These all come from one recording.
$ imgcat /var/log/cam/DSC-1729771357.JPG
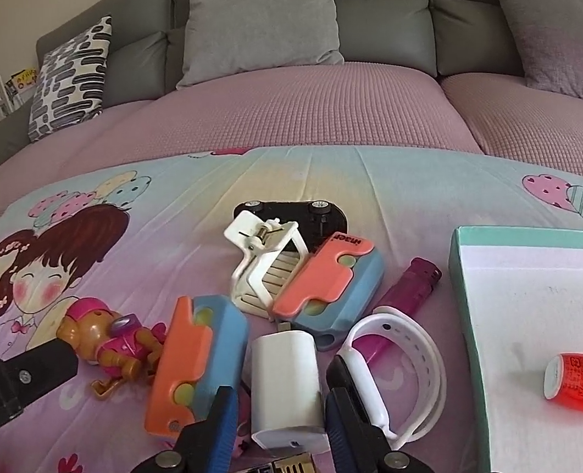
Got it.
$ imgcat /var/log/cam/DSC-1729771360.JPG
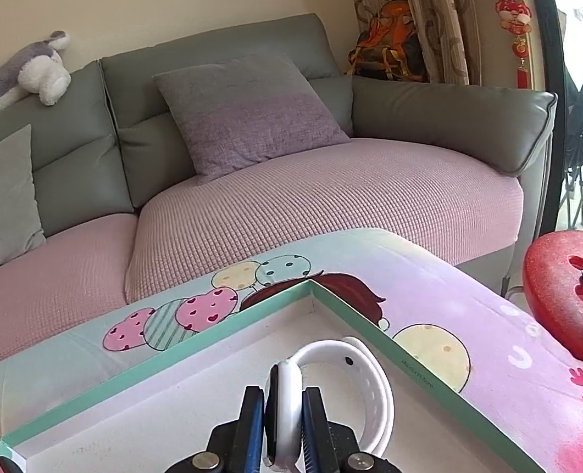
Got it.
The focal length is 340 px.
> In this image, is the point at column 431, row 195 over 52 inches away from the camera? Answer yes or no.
No
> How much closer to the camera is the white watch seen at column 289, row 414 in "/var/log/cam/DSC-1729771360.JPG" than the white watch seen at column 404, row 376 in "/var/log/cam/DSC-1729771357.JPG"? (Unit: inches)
1.9 inches
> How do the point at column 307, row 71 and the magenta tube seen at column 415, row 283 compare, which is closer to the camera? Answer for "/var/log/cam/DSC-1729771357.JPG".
The magenta tube seen at column 415, row 283
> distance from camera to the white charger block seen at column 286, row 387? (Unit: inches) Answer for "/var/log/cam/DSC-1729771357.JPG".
Approximately 4.4 inches
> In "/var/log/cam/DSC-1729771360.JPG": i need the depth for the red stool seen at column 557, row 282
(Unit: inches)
Approximately 10.3 inches
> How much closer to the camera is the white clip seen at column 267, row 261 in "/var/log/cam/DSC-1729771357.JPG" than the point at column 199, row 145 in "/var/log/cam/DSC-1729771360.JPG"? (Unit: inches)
23.0 inches
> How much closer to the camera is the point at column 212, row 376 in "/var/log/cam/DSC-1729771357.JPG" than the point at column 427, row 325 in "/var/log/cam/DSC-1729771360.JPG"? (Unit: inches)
4.2 inches
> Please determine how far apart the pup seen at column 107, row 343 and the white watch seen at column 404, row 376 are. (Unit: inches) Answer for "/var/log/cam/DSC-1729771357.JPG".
Approximately 6.2 inches
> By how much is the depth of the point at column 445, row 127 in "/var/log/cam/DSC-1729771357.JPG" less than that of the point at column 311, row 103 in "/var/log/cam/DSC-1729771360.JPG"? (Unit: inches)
18.2 inches
